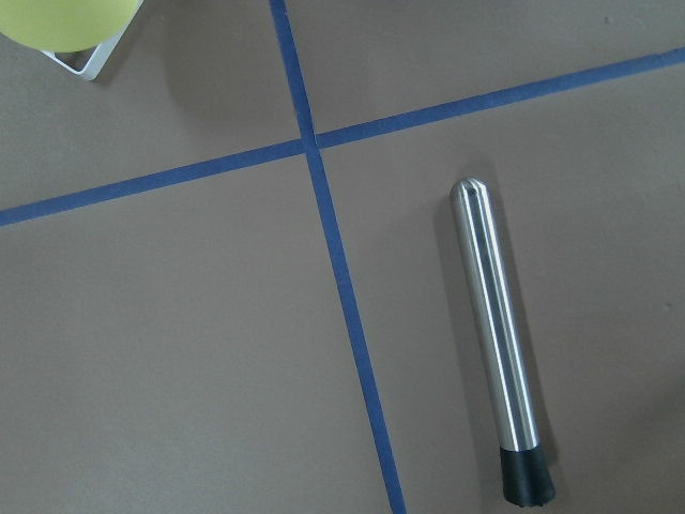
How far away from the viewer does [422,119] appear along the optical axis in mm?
323

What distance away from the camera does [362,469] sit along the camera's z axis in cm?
33.5

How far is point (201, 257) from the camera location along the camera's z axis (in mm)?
328

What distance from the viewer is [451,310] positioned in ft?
1.081

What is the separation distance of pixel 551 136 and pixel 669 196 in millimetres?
87

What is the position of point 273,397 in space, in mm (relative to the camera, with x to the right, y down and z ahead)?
(-46, 92, 333)

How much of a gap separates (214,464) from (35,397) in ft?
0.420

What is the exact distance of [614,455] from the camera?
0.335 meters

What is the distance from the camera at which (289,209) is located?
326mm

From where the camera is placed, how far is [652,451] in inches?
13.17

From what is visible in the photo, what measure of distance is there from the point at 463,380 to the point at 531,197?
0.129 metres

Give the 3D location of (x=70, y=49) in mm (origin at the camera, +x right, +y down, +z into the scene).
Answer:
(-132, -102, 240)

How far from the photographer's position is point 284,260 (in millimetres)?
328

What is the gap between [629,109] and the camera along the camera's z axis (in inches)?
12.69

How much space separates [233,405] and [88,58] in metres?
0.242

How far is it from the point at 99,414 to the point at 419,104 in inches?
11.63

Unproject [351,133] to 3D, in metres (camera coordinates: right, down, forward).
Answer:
(0.006, -0.082, 0.323)

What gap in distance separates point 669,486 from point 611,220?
0.186 m
